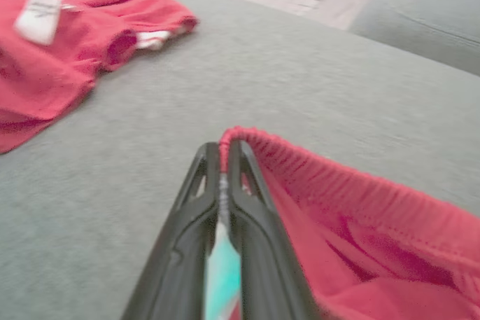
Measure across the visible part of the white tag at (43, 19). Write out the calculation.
True size: about 2.7 cm
Edge pixels: (20, 13), (57, 23)
Size in pixels = sqrt((57 - 20)^2 + (23 - 13)^2) = 38 px
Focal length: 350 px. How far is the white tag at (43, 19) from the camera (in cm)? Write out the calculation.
Distance from the camera = focal length * true size / size in pixels = 350 * 2.7 / 38 = 24.9 cm
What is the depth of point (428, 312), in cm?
13.2
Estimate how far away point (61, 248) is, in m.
0.166
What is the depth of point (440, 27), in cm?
38.7
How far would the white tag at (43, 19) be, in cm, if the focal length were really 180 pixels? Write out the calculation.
Distance from the camera = focal length * true size / size in pixels = 180 * 2.7 / 38 = 12.8 cm
